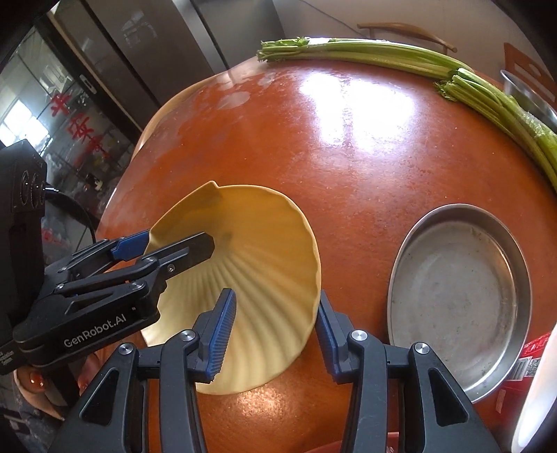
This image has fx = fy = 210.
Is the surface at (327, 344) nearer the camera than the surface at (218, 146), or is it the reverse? The surface at (327, 344)
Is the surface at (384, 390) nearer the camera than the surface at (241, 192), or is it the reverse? The surface at (384, 390)
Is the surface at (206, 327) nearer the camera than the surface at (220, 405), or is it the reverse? The surface at (206, 327)
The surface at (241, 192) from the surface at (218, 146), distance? 5.5 in
